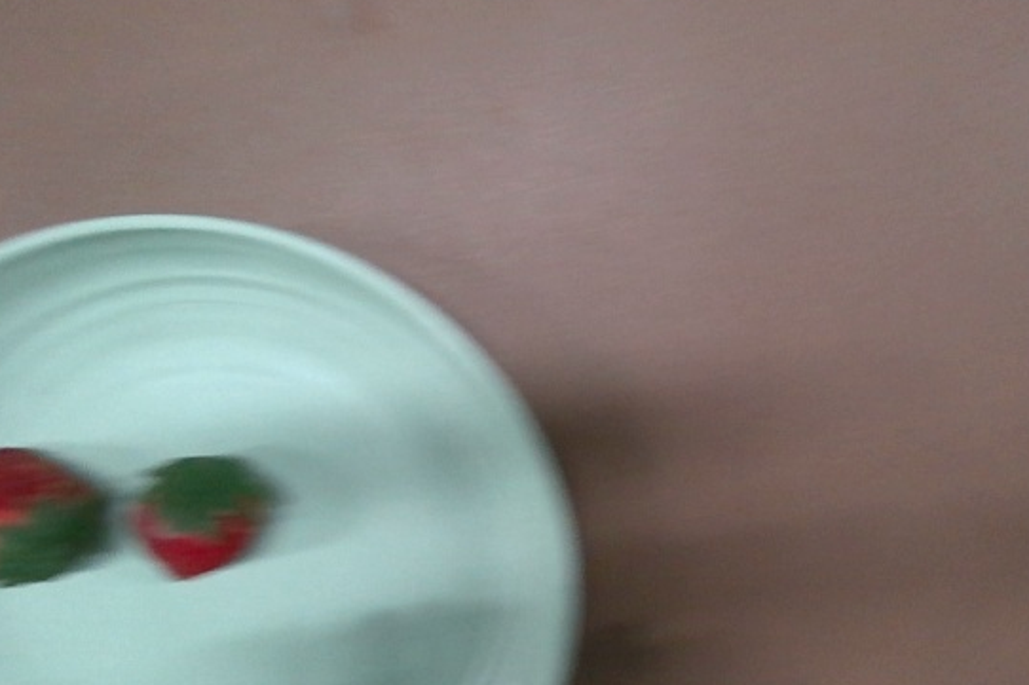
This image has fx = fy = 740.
will need to grip the small red strawberry seen at column 204, row 511, how wide is it
Give it in centimeters. -> Something like 3.3 centimeters.
The small red strawberry seen at column 204, row 511 or the pale mint-green plate: which one is nearer the camera? -> The closer one is the small red strawberry.
